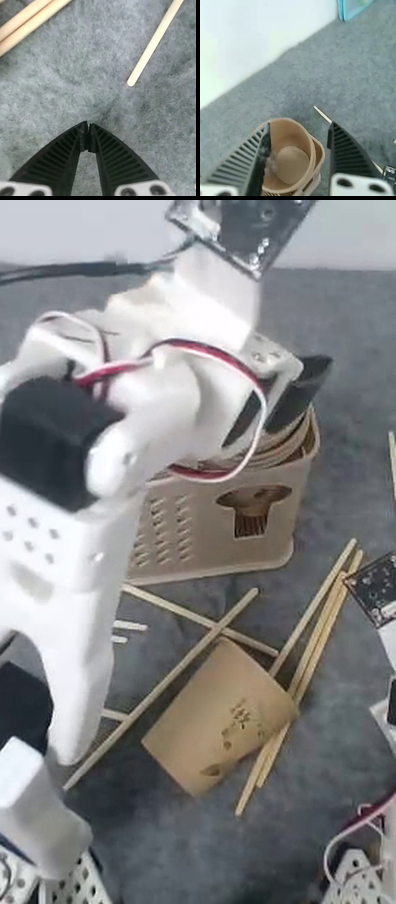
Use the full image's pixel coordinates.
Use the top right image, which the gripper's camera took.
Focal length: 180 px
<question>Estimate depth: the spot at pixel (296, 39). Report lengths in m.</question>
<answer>0.515</answer>
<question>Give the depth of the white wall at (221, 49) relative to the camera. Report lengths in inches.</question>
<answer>15.6</answer>
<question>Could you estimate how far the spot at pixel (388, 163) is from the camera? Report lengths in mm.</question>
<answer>342</answer>
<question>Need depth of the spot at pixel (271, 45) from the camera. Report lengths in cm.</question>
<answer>47.3</answer>
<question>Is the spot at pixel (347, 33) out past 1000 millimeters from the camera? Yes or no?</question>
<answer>no</answer>
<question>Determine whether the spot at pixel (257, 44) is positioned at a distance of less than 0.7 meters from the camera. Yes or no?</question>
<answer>yes</answer>
